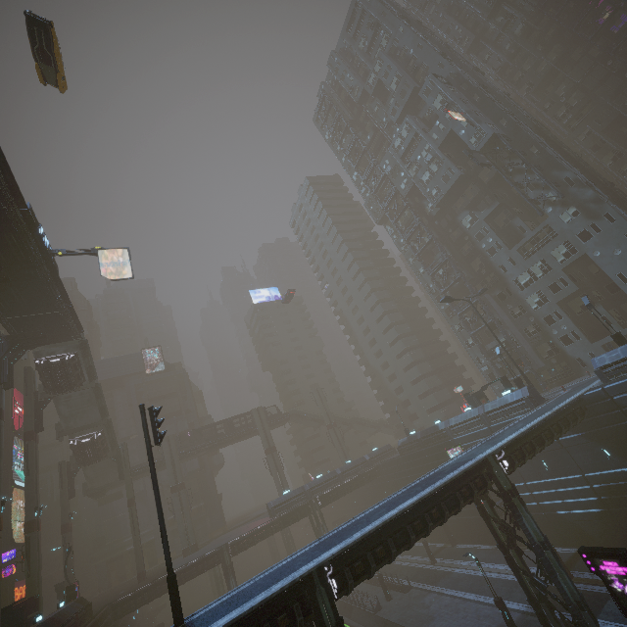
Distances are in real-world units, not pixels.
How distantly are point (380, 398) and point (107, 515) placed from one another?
5943 centimetres

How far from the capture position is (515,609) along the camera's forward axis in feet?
82.3

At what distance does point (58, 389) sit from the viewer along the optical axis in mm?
35906

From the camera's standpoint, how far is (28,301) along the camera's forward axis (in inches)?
1123

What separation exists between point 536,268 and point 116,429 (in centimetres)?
8297

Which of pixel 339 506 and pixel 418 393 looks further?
pixel 339 506

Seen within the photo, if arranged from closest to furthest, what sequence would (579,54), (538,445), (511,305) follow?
(538,445) → (511,305) → (579,54)

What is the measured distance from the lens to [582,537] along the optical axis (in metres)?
28.7

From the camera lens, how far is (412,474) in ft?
154

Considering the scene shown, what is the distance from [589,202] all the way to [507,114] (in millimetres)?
16439

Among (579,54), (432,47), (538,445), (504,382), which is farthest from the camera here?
(579,54)

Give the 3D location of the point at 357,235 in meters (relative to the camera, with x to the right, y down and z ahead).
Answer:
(10.92, -19.50, 78.50)

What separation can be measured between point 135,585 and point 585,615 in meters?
47.7

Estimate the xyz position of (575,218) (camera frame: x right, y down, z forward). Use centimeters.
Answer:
(3062, -1104, 3662)

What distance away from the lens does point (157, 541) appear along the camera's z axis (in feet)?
189

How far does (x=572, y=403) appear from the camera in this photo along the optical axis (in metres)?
26.0

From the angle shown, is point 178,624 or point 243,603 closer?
point 243,603

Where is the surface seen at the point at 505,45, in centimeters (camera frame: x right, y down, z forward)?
(3763, -5264, 6159)

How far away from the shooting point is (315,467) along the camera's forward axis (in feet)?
243

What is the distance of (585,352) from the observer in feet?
124

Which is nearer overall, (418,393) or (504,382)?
(504,382)

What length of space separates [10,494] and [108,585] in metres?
27.5

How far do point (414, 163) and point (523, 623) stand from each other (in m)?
55.1
